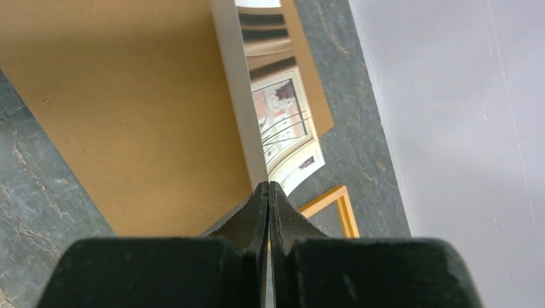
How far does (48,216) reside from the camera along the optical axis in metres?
0.261

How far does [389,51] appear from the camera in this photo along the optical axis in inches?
24.40

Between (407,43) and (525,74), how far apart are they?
0.695ft

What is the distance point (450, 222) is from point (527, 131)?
0.253 meters

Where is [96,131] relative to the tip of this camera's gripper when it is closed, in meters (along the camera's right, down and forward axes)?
(-0.176, -0.041, 0.131)

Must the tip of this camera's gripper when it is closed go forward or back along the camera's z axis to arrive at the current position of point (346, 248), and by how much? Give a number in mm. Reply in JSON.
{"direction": "back", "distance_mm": 116}

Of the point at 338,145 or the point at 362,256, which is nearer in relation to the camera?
the point at 362,256

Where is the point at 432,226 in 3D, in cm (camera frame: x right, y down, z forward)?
(39.9, 17.6, 68.3)

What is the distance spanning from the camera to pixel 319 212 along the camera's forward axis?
49.7 centimetres

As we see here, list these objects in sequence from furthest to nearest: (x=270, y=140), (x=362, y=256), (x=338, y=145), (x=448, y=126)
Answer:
(x=448, y=126) → (x=338, y=145) → (x=270, y=140) → (x=362, y=256)

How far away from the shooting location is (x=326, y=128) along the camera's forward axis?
528 mm

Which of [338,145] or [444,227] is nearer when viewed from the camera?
[338,145]

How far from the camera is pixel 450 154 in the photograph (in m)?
0.602

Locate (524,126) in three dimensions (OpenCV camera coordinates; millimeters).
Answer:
(462, -53, 502)

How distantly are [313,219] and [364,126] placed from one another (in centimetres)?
25.9

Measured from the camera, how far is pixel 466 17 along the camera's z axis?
1.666 feet

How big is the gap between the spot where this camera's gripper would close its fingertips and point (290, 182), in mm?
310

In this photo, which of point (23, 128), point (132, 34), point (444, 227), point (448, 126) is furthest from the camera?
point (444, 227)

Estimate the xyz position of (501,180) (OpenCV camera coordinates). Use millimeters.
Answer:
(463, 51, 552)

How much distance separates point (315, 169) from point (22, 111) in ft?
1.311

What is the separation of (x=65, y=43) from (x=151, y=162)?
141 mm

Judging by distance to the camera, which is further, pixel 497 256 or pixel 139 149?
pixel 497 256

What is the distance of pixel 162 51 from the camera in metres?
0.325

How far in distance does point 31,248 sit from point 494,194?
750 millimetres

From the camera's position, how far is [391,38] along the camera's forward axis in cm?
60.9

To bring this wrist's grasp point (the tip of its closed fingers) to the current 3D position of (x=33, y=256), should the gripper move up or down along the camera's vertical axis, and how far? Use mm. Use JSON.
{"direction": "down", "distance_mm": 76}

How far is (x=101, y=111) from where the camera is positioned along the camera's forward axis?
283 millimetres
